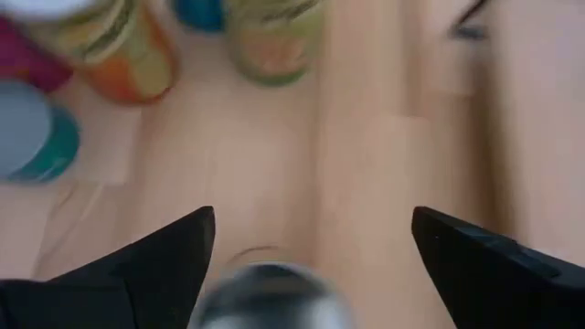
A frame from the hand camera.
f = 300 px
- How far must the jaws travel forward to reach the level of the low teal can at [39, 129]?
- ~8.4 centimetres
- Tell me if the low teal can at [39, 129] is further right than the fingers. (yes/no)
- no
